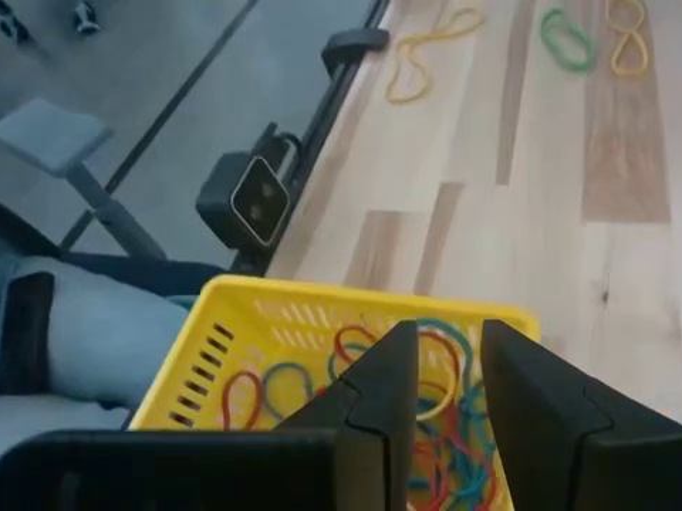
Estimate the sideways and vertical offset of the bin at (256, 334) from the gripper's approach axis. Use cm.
left by 8.7 and down by 6.3

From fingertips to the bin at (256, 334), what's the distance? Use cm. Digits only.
15.4

